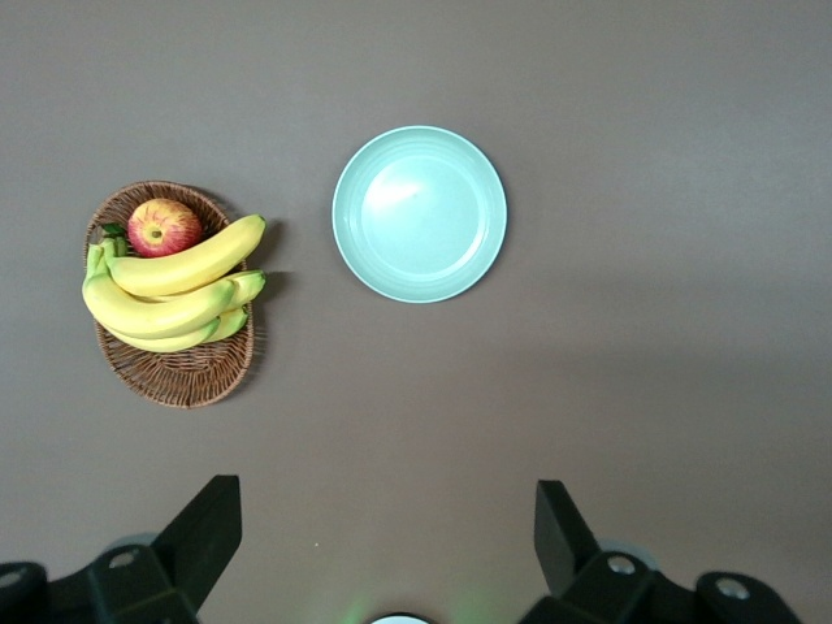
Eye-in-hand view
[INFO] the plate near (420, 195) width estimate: 19.8 cm
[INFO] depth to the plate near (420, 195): 58.6 cm
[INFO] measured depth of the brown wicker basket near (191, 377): 64.8 cm
